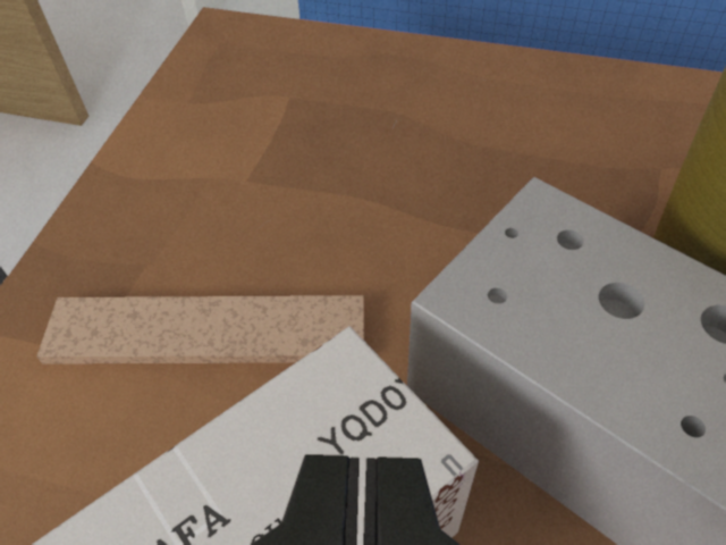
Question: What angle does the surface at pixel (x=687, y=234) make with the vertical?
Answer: approx. 3 deg

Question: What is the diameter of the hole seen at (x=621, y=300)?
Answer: approx. 14 mm

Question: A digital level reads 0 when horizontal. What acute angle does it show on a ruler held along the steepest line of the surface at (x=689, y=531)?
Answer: approx. 90 deg

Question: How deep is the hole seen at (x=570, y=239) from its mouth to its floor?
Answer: approx. 7 mm

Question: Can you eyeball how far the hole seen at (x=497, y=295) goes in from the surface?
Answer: approx. 4 mm

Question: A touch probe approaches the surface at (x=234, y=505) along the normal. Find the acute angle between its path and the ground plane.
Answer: approx. 90 deg

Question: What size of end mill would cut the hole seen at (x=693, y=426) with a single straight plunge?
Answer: approx. 7 mm

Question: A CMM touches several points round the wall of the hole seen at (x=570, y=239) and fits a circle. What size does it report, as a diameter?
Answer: approx. 9 mm

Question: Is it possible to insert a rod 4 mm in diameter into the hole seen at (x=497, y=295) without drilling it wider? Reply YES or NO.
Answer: YES

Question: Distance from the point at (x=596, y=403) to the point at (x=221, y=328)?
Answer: approx. 148 mm

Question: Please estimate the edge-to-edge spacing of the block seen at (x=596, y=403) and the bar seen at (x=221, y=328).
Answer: approx. 21 mm

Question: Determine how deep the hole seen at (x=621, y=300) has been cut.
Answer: approx. 9 mm

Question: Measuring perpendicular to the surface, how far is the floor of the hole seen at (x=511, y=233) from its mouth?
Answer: approx. 4 mm

